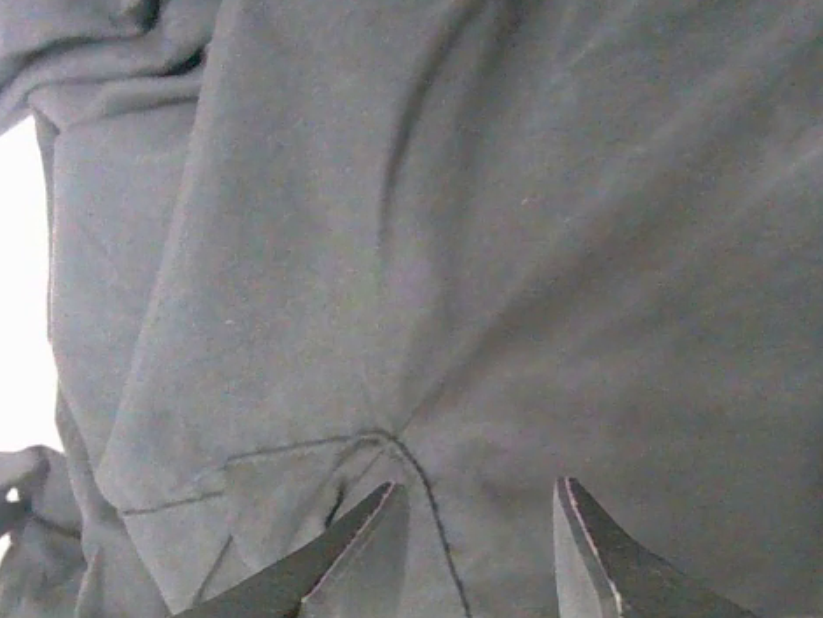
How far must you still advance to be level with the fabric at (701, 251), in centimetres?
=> 4.9 cm
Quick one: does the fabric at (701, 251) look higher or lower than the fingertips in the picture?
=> higher
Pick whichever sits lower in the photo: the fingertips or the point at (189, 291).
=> the fingertips
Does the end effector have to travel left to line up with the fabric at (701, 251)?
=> nope
